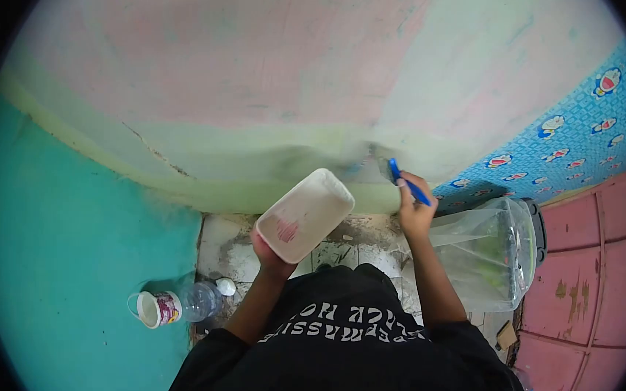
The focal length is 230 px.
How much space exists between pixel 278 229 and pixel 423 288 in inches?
12.75

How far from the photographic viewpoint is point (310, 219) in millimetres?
485

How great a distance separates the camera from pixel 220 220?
1570 millimetres

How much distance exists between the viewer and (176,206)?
104.2 cm

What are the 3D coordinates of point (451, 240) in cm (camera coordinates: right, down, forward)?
(56.3, 17.8, 78.2)

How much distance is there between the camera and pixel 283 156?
0.64m

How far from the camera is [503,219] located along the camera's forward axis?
0.55 m

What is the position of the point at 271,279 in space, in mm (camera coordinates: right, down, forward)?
(-86, 169, 429)

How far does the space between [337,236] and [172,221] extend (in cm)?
102.7

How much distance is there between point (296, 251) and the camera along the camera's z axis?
1.501ft

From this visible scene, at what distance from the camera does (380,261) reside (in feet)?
4.68

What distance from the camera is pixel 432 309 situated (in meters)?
0.35

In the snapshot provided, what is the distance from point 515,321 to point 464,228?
1.76 meters

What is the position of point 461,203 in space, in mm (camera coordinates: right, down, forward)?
(865, 40, 1118)

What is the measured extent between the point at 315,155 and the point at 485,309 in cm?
86.4

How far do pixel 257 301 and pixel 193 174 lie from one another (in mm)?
563

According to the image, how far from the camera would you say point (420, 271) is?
0.40 metres

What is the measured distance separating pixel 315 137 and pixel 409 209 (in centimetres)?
28.2
